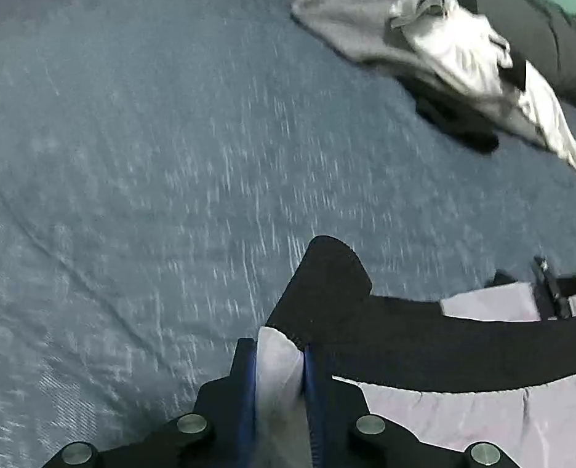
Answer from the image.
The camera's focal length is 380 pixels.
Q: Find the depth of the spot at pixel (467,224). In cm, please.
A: Looks like 31.4 centimeters.
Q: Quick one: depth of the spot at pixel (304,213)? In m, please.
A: The camera is 0.263 meters from the spot at pixel (304,213).
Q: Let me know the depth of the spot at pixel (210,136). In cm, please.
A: About 28.1 centimeters.
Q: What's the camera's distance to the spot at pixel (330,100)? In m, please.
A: 0.363 meters, roughly.
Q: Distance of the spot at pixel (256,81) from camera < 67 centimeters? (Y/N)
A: Y
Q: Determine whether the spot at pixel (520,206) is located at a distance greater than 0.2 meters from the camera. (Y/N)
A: Y
